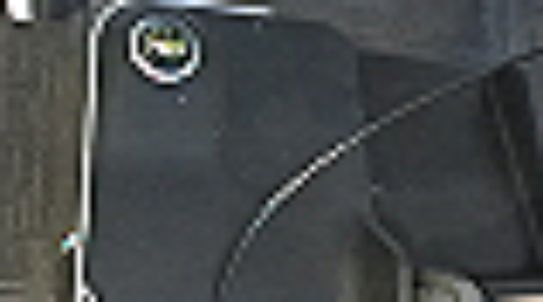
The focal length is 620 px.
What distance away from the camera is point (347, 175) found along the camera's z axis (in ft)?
1.68

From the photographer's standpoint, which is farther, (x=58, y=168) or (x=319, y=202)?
(x=58, y=168)

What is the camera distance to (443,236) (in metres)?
0.54

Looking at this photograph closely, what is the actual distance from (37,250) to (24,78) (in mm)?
202

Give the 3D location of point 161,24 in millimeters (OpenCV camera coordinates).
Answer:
(-85, -97, 504)

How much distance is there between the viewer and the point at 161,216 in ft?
1.47

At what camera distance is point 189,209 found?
0.46 metres

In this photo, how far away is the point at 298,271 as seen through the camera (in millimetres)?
461

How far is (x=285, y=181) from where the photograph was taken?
492mm

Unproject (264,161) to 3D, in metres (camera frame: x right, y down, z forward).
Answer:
(-0.005, 0.009, 0.494)

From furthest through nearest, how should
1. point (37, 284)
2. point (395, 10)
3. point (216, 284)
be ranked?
point (395, 10)
point (37, 284)
point (216, 284)

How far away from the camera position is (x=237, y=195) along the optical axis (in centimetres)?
47.4

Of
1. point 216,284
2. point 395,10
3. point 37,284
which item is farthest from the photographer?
point 395,10

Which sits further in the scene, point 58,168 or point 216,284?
point 58,168

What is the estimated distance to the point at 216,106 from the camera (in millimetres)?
502

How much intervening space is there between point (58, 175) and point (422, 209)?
418 millimetres

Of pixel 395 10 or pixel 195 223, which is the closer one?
pixel 195 223

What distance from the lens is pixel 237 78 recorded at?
1.707ft

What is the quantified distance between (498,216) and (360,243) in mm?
173

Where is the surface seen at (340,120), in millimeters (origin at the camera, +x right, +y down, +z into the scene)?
(60, -26, 536)

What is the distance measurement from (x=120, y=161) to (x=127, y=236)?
0.06 m

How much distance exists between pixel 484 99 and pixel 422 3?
1.170 ft

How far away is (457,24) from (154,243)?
0.71 metres
